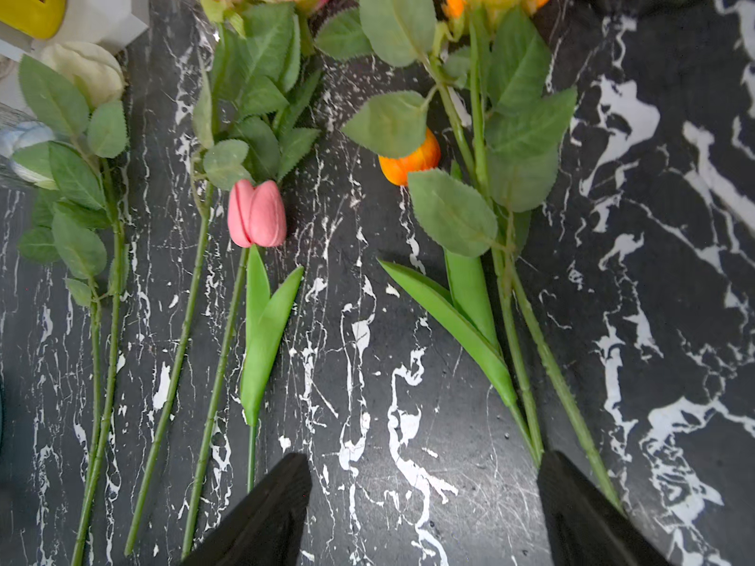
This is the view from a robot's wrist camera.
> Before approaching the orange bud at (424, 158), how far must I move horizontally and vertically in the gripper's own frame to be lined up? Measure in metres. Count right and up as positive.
-0.01, 0.07
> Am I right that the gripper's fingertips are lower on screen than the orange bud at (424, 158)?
yes
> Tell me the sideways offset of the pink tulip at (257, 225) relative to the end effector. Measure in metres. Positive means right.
-0.12
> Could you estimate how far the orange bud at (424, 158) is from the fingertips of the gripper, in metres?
0.14
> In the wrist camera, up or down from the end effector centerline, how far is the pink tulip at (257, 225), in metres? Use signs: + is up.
0.03
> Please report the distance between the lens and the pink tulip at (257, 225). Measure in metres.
0.22
